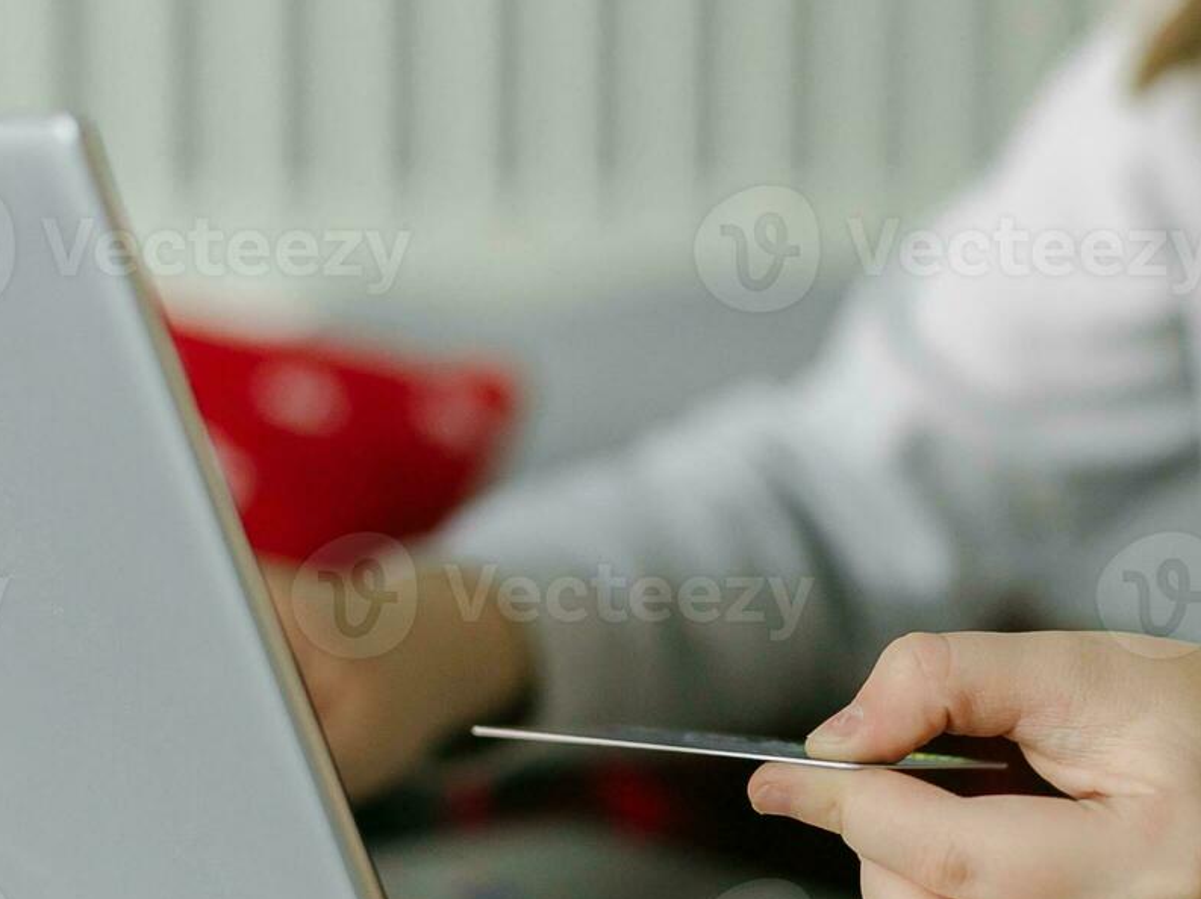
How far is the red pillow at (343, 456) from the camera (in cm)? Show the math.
Edge pixels: (182, 367), (518, 409)
Real size: about 16.9 cm
Size in pixels = sqrt((518 - 182)^2 + (409 - 367)^2) = 339 px
Focal length: about 1980 px
Depth = focal length * real size / size in pixels = 1980 * 16.9 / 339 = 98.7 cm
